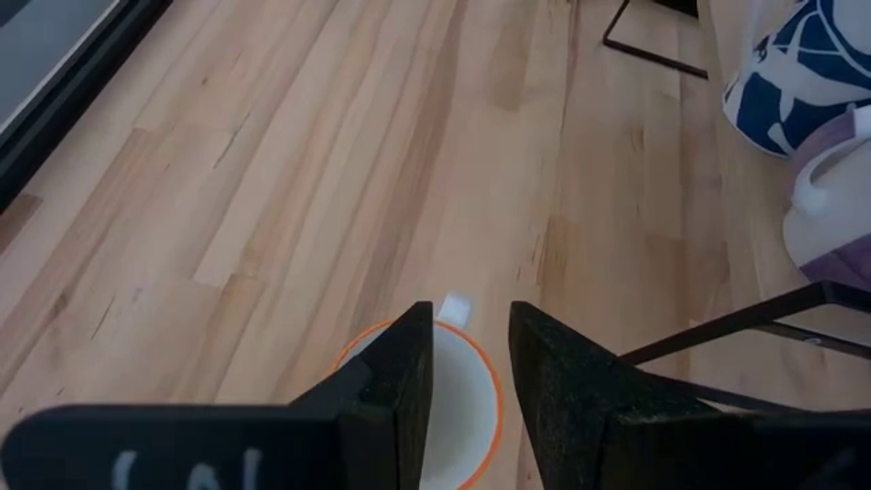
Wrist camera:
the orange-rimmed mug at [464, 429] above/below tool axis (wrist cam) (inches): down by 4
TCP approach offset of the orange-rimmed mug at [464, 429] (inches): 3
